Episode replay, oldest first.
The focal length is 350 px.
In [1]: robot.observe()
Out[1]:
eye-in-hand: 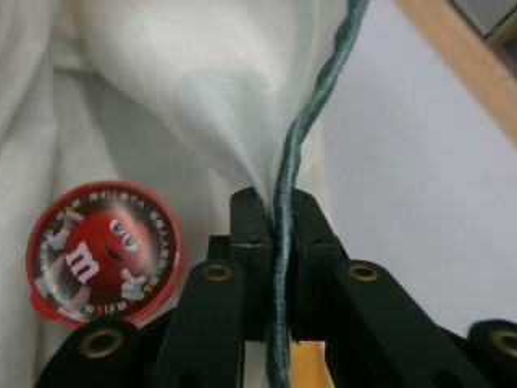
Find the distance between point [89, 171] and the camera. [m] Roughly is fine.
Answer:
0.22 meters.
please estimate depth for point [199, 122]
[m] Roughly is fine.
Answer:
0.13 meters.
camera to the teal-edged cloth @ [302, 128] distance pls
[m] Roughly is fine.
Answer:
0.11 meters.
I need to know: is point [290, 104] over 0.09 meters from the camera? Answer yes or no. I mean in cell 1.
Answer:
Yes.
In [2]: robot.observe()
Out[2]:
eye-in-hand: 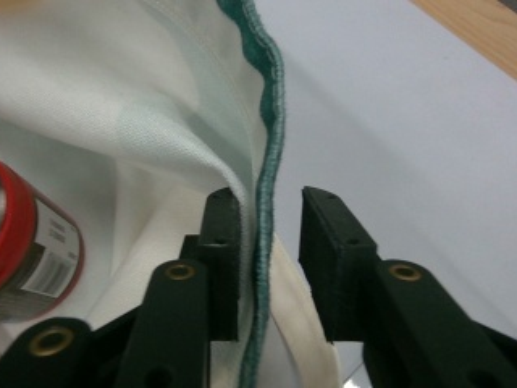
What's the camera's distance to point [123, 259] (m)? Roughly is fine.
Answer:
0.19 meters.
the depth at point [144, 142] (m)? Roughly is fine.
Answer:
0.12 meters.
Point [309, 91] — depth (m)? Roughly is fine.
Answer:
0.24 meters.
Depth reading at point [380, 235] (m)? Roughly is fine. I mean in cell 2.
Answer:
0.21 meters.
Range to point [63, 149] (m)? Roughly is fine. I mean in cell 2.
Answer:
0.21 meters.
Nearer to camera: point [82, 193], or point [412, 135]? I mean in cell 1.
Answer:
Point [82, 193].
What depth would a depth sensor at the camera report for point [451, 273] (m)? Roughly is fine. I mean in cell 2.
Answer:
0.20 meters.
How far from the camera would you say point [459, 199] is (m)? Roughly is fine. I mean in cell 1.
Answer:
0.28 meters.
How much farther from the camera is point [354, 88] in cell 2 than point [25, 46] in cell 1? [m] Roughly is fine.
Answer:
0.06 meters.
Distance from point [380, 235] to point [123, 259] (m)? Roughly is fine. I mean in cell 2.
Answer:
0.15 meters.
